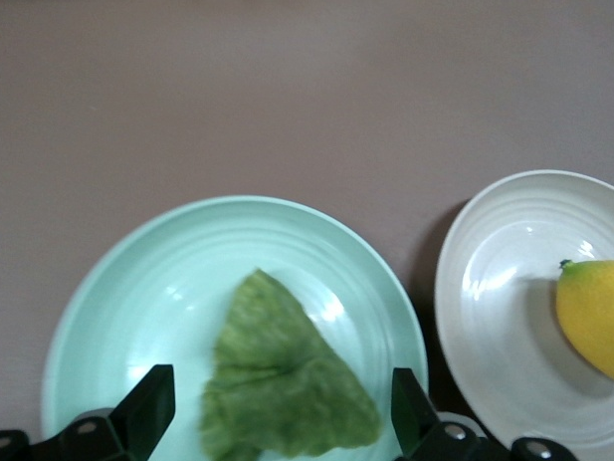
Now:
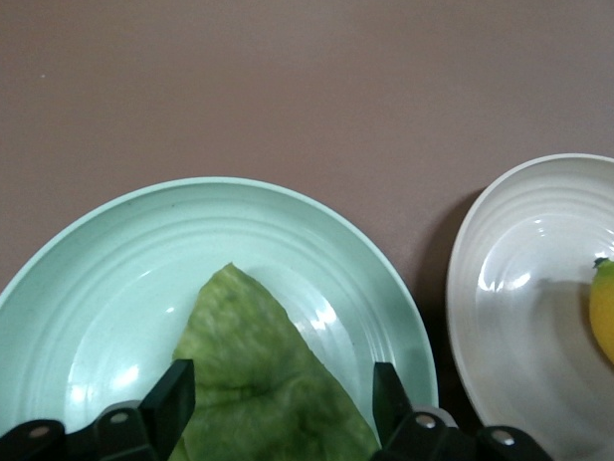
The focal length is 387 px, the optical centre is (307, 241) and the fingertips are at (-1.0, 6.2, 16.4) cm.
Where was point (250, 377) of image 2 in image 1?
[275, 359]
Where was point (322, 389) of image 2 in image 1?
[333, 369]
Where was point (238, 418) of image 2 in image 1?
[266, 392]
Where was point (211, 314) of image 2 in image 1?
[244, 309]
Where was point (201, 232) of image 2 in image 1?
[231, 241]
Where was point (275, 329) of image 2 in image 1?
[294, 320]
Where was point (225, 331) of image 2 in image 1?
[255, 322]
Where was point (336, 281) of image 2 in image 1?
[343, 280]
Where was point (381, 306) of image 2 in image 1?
[381, 301]
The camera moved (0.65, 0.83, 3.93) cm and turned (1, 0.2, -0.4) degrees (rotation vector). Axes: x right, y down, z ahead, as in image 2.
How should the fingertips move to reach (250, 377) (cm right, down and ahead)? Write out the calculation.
Match in image 1: (275, 359)
Lens distortion: small
With the camera's turn undone = (275, 359) rotated by (-1, -0.2, 0.4) degrees = (273, 366)
Disparity in x = 273 - 250 = 23 px
Pixels from centre = 273 - 307 = -34 px
Depth = (focal length * move right - pixels from centre * move ahead) / disparity = (387 * 0.65 - (-34) * 3.93) / 23 = (251.55 - (-133.62)) / 23 = 385.17 / 23 = 16.7 cm
Right of the camera = (x - centre x) * depth / focal length = (250 - 307) * 16.7 / 387 = -2.5 cm
Down from the camera = (y - centre y) * depth / focal length = (377 - 241) * 16.7 / 387 = 5.9 cm
Offset = (right, down, depth) - fingertips = (-2.5, 5.9, 16.7) - (-1.0, 6.2, 16.4) = (-1.5, -0.3, 0.3) cm
Between the fingers? yes
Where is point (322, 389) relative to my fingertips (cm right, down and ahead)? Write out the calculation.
Match in image 1: (333, 369)
Lens distortion: small
With the camera's turn undone = (333, 369) rotated by (-1, -0.2, 0.4) degrees = (331, 377)
Disparity in y = 377 - 389 = -12 px
Pixels from centre = 377 - 241 = 136 px
Depth = (focal length * move down - pixels from centre * move ahead) / disparity = (387 * 0.83 - 136 * 3.93) / (-12) = (321.21 - 534.48) / (-12) = -213.27 / (-12) = 17.8 cm
Right of the camera = (x - centre x) * depth / focal length = (322 - 307) * 17.8 / 387 = 0.7 cm
Down from the camera = (y - centre y) * depth / focal length = (389 - 241) * 17.8 / 387 = 6.8 cm
Offset = (right, down, depth) - fingertips = (0.7, 6.8, 17.8) - (-1.0, 6.2, 16.4) = (1.7, 0.6, 1.4) cm
Between the fingers? maybe
